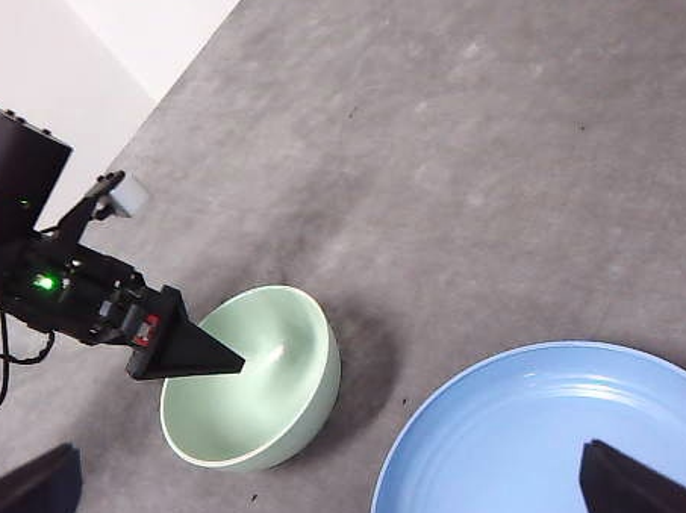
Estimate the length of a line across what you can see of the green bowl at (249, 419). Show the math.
Actual size ≈ 13.3 cm
Edges: (206, 467), (308, 295)
Apparent size = √((308 − 206)² + (467 − 295)²) = 200 px
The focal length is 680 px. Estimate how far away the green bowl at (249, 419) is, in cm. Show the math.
Distance from the camera = focal length × actual size / apparent size = 680 × 13.3 / 200 = 45.2 cm
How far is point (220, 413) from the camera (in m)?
0.494
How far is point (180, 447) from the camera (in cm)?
45.2
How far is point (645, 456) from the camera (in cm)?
35.0
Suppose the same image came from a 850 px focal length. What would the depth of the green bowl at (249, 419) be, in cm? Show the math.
Distance from the camera = focal length × actual size / apparent size = 850 × 13.3 / 200 = 56.5 cm
